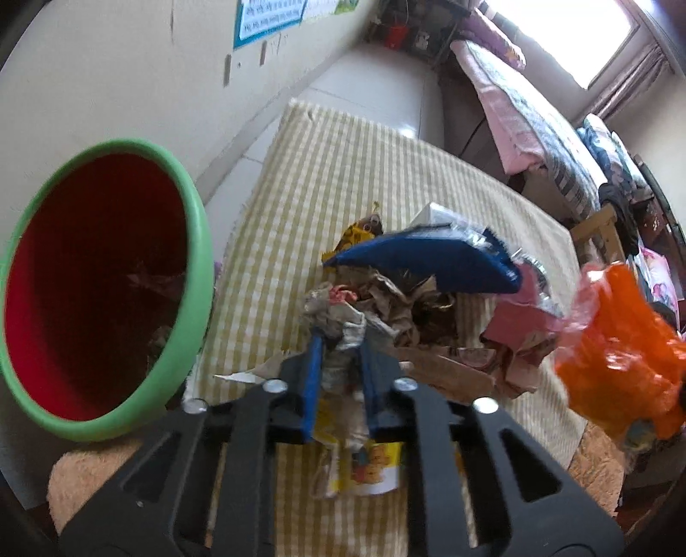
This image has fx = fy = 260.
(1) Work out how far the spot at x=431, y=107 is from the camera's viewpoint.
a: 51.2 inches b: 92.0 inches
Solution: a
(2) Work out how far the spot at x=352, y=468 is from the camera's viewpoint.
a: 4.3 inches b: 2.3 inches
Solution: a
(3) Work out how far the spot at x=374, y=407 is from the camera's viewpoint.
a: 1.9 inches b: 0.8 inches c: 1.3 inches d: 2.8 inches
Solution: d
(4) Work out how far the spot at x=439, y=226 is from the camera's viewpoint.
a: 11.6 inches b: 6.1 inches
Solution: b
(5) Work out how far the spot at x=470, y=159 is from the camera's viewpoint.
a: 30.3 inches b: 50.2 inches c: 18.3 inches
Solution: a
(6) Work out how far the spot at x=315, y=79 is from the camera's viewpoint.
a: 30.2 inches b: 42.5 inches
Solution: b
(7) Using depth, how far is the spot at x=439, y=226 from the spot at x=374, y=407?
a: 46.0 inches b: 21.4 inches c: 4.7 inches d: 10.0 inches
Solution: c
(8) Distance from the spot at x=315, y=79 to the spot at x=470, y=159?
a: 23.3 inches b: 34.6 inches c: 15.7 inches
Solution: b
